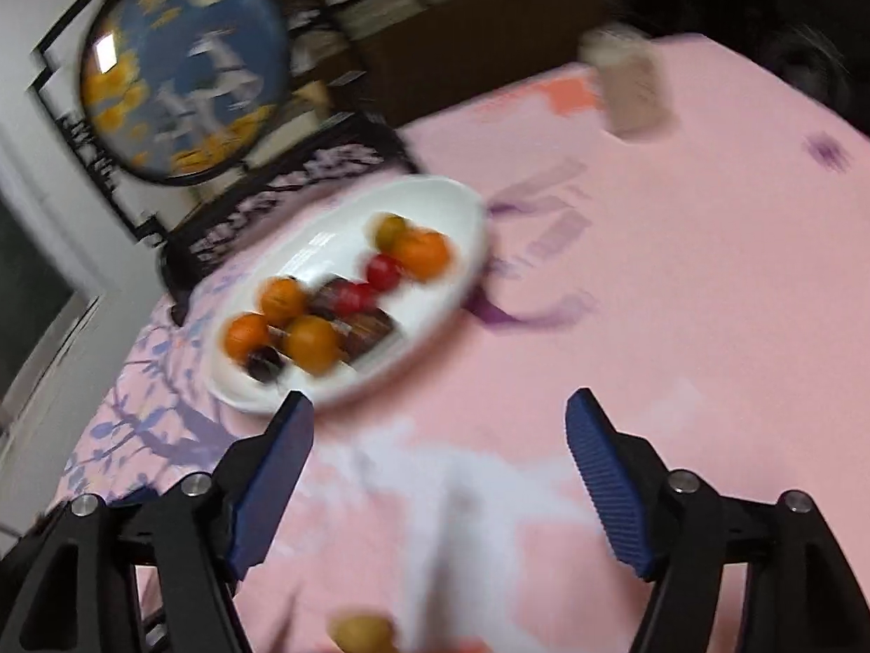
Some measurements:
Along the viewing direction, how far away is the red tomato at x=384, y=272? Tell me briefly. About 30.8 cm from the camera.
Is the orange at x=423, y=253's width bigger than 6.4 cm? no
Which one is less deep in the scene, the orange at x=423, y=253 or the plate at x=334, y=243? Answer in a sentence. The orange is the nearer one.
